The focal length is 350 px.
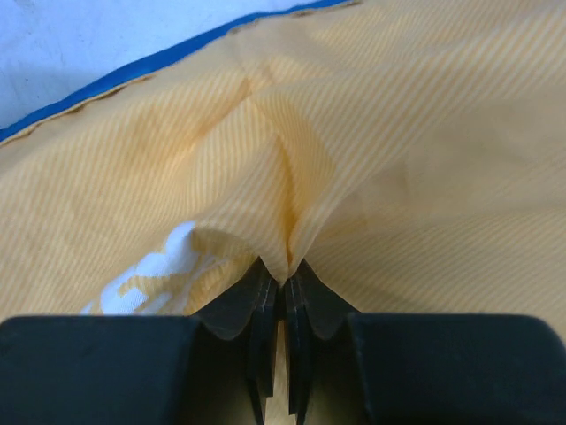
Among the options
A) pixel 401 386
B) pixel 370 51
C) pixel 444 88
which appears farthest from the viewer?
pixel 370 51

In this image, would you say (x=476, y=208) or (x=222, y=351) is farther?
(x=476, y=208)

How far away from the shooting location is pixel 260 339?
0.258 ft

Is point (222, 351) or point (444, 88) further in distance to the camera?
point (444, 88)

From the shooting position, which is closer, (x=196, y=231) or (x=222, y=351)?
(x=222, y=351)

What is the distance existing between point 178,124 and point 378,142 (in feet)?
0.29

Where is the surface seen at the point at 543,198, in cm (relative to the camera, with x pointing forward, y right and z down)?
(14.9, 11.2, -0.8)

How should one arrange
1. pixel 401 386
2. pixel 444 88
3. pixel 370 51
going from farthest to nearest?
pixel 370 51, pixel 444 88, pixel 401 386

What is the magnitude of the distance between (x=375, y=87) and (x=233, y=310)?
4.04 inches

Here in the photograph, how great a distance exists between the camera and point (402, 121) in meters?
0.14

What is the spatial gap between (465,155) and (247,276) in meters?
0.11

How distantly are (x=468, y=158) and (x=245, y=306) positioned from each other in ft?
0.39

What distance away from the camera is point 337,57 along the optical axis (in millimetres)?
168

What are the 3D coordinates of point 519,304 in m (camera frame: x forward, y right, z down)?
(0.147, 0.101, 0.037)

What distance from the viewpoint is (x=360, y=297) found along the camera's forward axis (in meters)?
0.15

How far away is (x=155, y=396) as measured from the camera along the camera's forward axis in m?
0.03

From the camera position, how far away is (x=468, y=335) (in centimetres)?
3.1

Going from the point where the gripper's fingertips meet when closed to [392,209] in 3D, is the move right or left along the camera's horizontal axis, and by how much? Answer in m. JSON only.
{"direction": "right", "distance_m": 0.049}

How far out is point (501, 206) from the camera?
151 mm

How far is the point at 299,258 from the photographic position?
131 mm

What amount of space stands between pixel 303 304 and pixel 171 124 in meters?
0.11

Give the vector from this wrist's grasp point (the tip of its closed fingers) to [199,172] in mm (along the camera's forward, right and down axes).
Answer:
(2, -34, -39)

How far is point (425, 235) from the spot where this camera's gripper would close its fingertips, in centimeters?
6.5

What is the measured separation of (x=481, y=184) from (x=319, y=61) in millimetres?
93

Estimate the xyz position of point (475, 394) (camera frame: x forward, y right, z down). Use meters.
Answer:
(0.028, 0.016, 0.014)

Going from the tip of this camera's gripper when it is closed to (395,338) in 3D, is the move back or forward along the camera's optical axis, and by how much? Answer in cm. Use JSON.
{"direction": "back", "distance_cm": 11.8}

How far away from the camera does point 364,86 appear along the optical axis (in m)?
0.14
